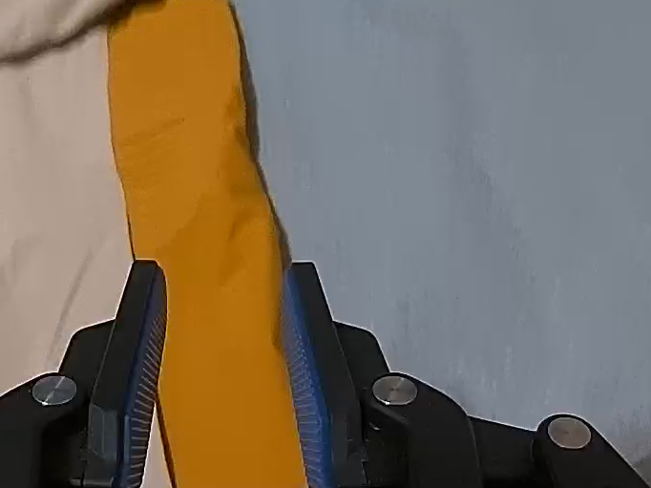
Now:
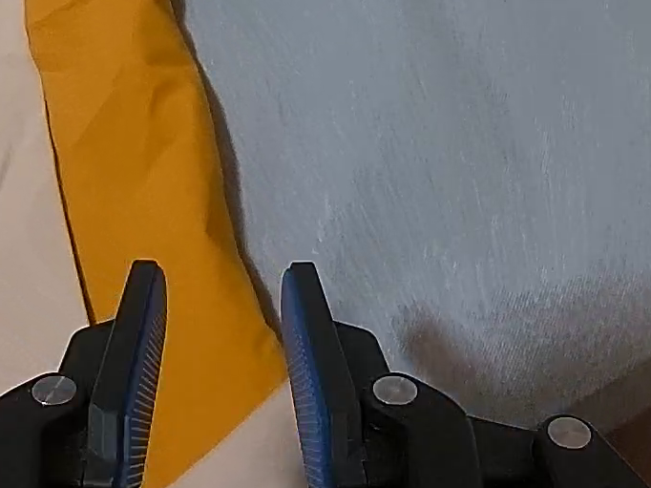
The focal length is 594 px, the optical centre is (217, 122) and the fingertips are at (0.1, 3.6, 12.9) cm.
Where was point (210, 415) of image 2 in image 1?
out of view
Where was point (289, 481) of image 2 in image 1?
out of view
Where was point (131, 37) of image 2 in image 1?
[214, 168]
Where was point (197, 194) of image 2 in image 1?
[265, 312]
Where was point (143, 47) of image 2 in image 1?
[226, 179]
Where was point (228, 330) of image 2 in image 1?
[281, 422]
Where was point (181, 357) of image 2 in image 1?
[238, 444]
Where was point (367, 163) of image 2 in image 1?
[408, 294]
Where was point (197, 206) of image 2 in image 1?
[264, 322]
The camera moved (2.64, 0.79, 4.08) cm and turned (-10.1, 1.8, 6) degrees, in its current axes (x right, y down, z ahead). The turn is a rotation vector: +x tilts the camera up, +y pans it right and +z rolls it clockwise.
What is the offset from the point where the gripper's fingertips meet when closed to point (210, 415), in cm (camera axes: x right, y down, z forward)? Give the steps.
Same point in image 1: out of view, so can't triangulate
Estimated depth ≈ 19.5 cm
Right of the camera ≈ -0.2 cm
Down from the camera ≈ 10.5 cm
From the fingertips = (right, down, depth) - fingertips = (-0.2, 10.5, 19.5) - (0.1, 3.6, 12.9) = (-0.3, 6.9, 6.6) cm
Between the fingers? no
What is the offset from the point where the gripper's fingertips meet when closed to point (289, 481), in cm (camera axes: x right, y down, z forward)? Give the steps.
Same point in image 1: out of view, so can't triangulate
Estimated depth ≈ 17.6 cm
Right of the camera ≈ 2.5 cm
Down from the camera ≈ 12.4 cm
From the fingertips = (right, down, depth) - fingertips = (2.5, 12.4, 17.6) - (0.1, 3.6, 12.9) = (2.4, 8.8, 4.7) cm
Between the fingers? no
